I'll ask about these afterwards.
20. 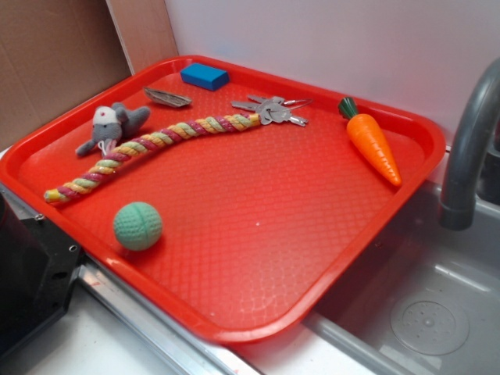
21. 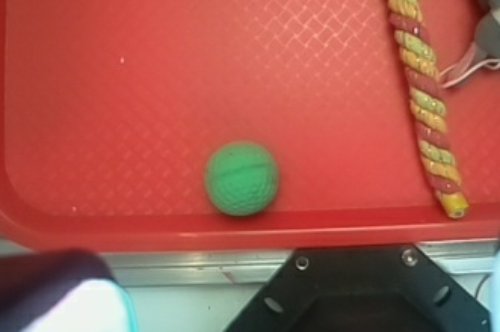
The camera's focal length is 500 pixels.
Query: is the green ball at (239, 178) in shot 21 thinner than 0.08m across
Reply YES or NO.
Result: YES
